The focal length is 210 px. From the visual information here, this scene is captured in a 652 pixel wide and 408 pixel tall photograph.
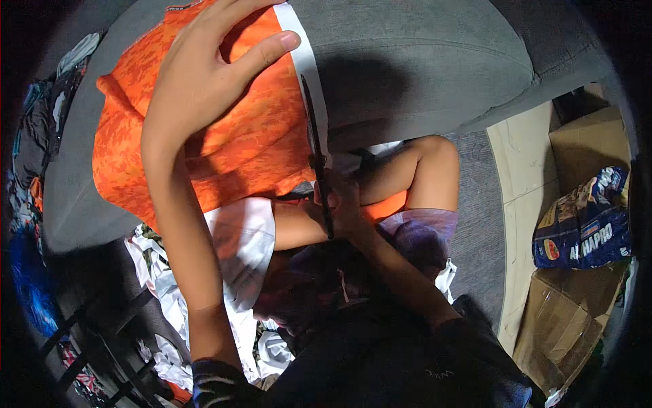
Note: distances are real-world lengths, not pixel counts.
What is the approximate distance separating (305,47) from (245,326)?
0.617 m

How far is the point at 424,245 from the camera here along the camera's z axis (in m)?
0.401

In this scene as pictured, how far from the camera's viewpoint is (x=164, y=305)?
42.2 centimetres

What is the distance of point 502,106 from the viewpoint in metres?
0.231

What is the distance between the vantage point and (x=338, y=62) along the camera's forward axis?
0.429 feet

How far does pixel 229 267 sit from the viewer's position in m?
0.356

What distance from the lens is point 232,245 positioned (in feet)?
1.189

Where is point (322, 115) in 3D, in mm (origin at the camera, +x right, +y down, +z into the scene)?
(-3, -81, 169)

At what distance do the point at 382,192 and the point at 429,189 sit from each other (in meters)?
0.109

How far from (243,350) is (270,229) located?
0.417 metres

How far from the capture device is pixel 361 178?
46.0cm

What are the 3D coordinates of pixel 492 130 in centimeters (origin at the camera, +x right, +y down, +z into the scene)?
(56.9, -26.7, 50.8)

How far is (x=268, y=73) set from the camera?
12.4cm

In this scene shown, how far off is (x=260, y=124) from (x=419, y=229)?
14.24 inches

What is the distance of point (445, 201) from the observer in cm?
38.9

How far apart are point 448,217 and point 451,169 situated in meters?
0.102

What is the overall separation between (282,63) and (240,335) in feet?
2.064

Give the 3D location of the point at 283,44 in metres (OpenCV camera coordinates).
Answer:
(-0.029, -0.110, 0.106)
